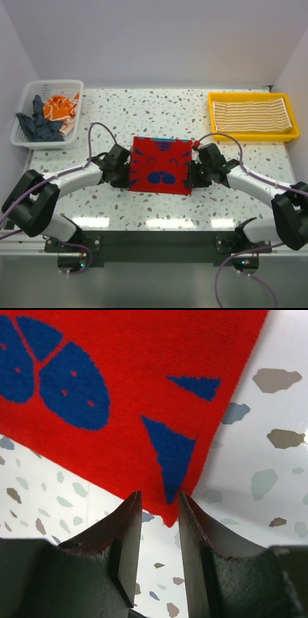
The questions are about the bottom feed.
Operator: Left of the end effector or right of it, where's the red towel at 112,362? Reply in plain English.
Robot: Measured against the claw, the red towel at 112,362 lies left.
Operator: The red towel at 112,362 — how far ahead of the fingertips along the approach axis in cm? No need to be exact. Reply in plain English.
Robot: Depth-wise, along the approach, the red towel at 112,362 lies in front of the fingers by 6cm.
